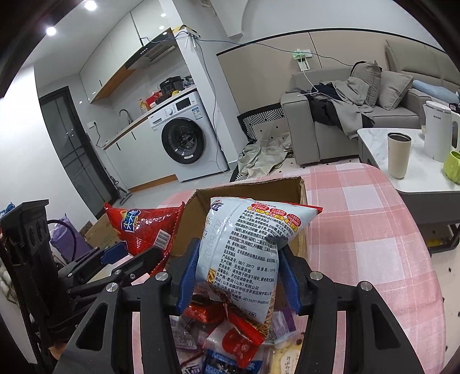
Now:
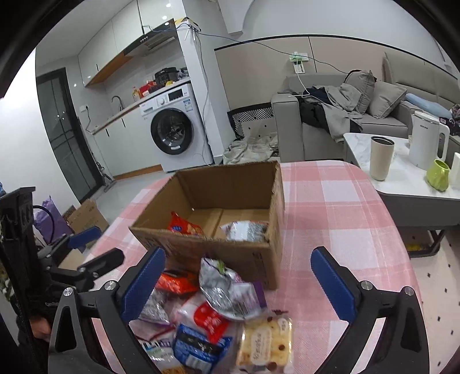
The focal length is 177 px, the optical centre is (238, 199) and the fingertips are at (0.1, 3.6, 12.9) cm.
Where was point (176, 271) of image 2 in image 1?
[202, 298]
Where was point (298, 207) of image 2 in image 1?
[322, 219]
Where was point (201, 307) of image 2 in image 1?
[229, 334]
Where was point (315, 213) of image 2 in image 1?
[339, 224]
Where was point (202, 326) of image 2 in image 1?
[231, 352]
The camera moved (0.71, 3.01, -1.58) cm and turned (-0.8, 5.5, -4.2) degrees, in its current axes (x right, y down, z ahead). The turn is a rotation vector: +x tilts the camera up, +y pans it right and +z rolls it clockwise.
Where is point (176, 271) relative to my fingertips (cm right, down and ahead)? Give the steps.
Same point in image 1: (202, 298)
Lens distortion: too large to triangulate
Depth ≈ 25.6 cm
Right of the camera ≈ -10.0 cm
Down from the camera ≈ 11.6 cm
Offset = (right, down, depth) − fingertips = (-10.0, 11.6, 25.6) − (0.1, 3.6, 12.9) = (-10.1, 8.0, 12.7) cm
Would closing now pinch that exact spot? no
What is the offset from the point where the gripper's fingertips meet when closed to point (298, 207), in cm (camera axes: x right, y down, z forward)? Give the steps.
Same point in image 1: (322, 219)
Lens distortion: too large to triangulate
Depth ≈ 36.1 cm
Right of the camera ≈ 12.8 cm
Down from the camera ≈ 1.8 cm
Offset = (right, down, depth) − fingertips = (12.8, 1.8, 36.1) − (0.1, 3.6, 12.9) = (12.7, -1.8, 23.2) cm
Would closing now pinch that exact spot? no
